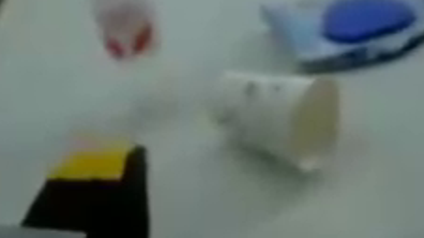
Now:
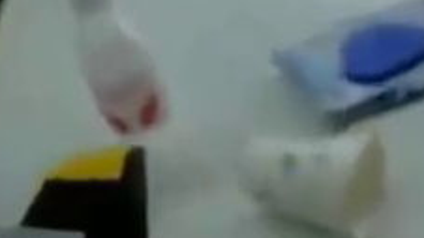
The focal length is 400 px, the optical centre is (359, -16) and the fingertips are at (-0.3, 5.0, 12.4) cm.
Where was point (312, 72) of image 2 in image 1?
[294, 28]
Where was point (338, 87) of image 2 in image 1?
[314, 42]
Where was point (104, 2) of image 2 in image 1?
out of view
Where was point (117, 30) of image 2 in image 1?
out of view
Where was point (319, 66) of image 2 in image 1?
[302, 24]
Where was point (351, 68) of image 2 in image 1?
[330, 28]
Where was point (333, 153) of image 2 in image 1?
[288, 85]
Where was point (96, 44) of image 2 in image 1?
out of view
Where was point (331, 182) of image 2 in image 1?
[282, 111]
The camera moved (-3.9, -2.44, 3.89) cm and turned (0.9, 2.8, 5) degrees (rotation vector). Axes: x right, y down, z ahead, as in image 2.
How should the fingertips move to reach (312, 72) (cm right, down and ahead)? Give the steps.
In image 1: (294, 28)
Lens distortion: small
With the camera's turn undone = (294, 28) rotated by (-0.9, -2.8, -5) degrees = (278, 41)
Disparity in x = 278 − 312 = -34 px
Pixels from centre = 278 − 359 = -81 px
Depth = (focal length × move right − pixels from centre × move ahead) ÷ disparity = (400 × (-3.9) − (-81) × 3.89) ÷ (-34) = (-1560 − (-315.09)) ÷ (-34) = -1244.91 ÷ (-34) = 36.6 cm
Right of the camera ≈ -4.4 cm
Down from the camera ≈ 8.2 cm
Offset = (right, down, depth) − fingertips = (-4.4, 8.2, 36.6) − (-0.3, 5.0, 12.4) = (-4.1, 3.2, 24.2) cm
Is that point where the fingertips would close? no
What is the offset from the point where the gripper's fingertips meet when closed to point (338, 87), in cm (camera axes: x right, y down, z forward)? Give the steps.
In image 1: (314, 42)
Lens distortion: small
With the camera's turn undone = (314, 42) rotated by (-0.9, -2.8, -5) degrees = (300, 53)
Disparity in x = 300 − 338 = -38 px
Pixels from centre = 300 − 359 = -59 px
Depth = (focal length × move right − pixels from centre × move ahead) ÷ disparity = (400 × (-3.9) − (-59) × 3.89) ÷ (-38) = (-1560 − (-229.51)) ÷ (-38) = -1330.49 ÷ (-38) = 35.0 cm
Right of the camera ≈ -1.9 cm
Down from the camera ≈ 9.2 cm
Offset = (right, down, depth) − fingertips = (-1.9, 9.2, 35.0) − (-0.3, 5.0, 12.4) = (-1.6, 4.2, 22.6) cm
Is that point where the fingertips would close? no
